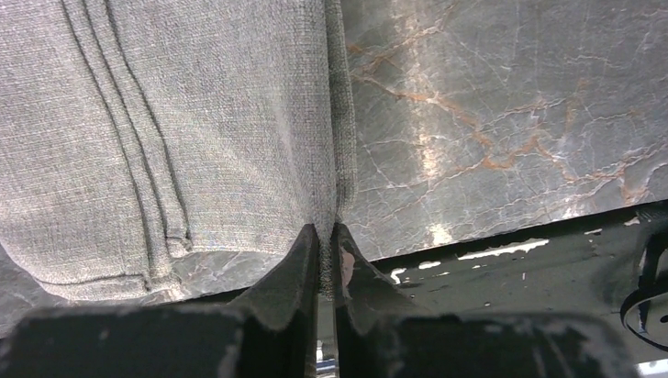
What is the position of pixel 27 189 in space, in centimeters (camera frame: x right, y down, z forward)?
(-13.4, 0.0, 17.0)

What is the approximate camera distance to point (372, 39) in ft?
0.513

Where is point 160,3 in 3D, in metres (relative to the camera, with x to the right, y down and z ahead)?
(-0.065, -0.069, 0.145)

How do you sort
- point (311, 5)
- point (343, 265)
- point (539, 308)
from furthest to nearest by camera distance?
1. point (539, 308)
2. point (311, 5)
3. point (343, 265)

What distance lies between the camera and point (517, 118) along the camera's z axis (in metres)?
0.174

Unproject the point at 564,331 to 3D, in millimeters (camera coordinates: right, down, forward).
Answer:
(19, 12, 33)

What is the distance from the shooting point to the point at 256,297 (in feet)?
0.272

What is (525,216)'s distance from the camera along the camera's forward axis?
0.200 m

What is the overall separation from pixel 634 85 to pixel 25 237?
0.910ft

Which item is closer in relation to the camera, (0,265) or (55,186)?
(55,186)

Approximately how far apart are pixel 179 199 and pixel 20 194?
0.067 meters

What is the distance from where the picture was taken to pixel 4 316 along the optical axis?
22.1 cm

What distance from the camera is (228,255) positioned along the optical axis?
205 millimetres

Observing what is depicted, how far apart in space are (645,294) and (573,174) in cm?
8.9

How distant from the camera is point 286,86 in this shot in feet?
0.461

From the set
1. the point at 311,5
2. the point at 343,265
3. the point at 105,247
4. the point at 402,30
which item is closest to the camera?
the point at 343,265

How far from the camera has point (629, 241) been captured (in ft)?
0.687

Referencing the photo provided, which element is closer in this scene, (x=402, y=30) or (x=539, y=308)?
(x=402, y=30)

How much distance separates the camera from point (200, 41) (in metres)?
0.151

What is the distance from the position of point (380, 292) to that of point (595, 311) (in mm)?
210

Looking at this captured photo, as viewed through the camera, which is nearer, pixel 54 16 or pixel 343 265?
pixel 343 265

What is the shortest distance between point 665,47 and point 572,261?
0.110m

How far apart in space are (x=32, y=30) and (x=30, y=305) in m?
0.155
